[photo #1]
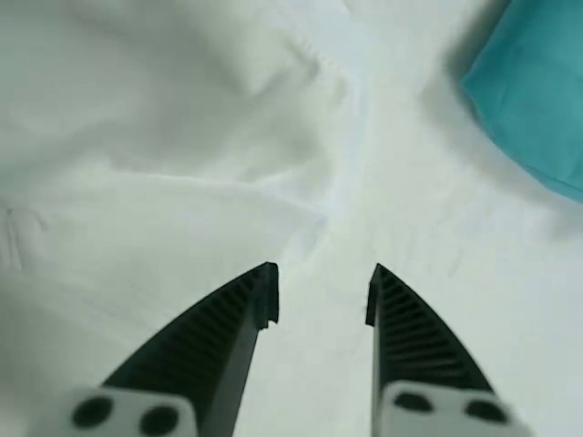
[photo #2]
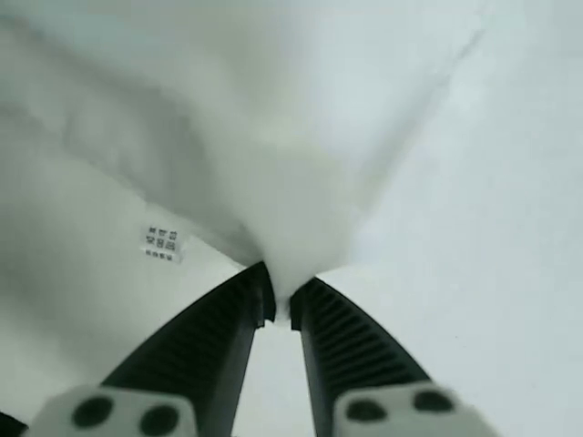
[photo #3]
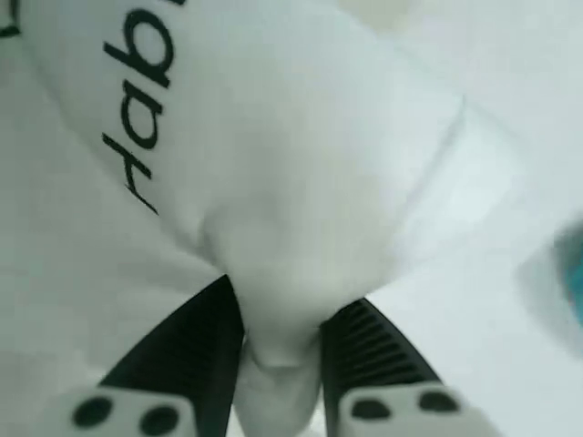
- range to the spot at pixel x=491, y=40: 12.3 cm
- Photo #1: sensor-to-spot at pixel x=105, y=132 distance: 17.7 cm
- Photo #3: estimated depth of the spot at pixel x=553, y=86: 12.8 cm
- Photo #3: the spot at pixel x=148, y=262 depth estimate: 16.9 cm
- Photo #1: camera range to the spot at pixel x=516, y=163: 18.2 cm
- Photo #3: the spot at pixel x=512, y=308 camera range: 16.9 cm
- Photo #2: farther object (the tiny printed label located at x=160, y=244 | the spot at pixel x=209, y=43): the tiny printed label located at x=160, y=244
